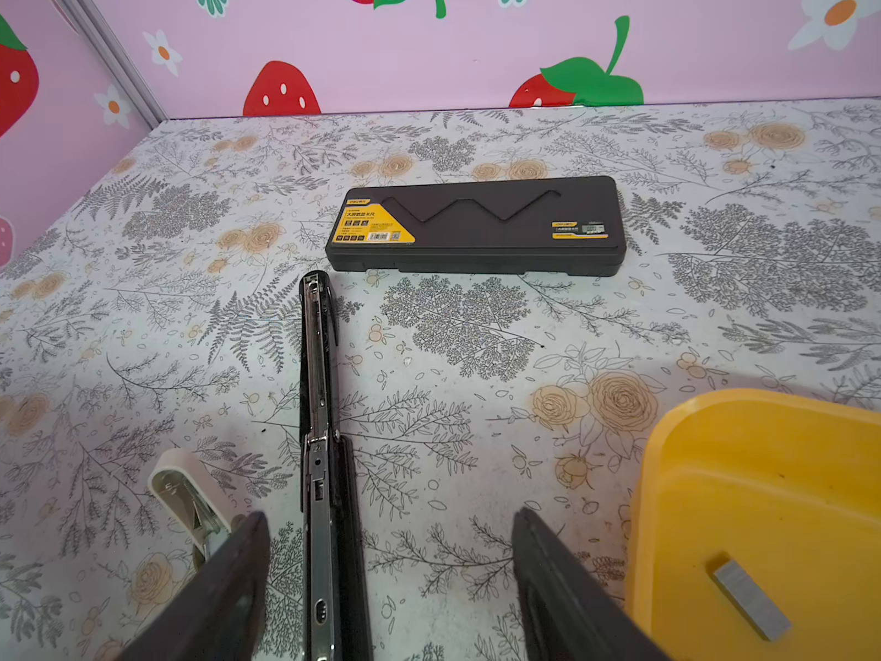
If a crop mistakenly cut the part of the yellow tray at pixel (784, 483) out of the photo, which half was removed, right or left?
Answer:
right
Would the left arm have the shorter reach to the yellow tray at pixel (784, 483), if arms stood at the photo's left and right edges?
Answer:
no
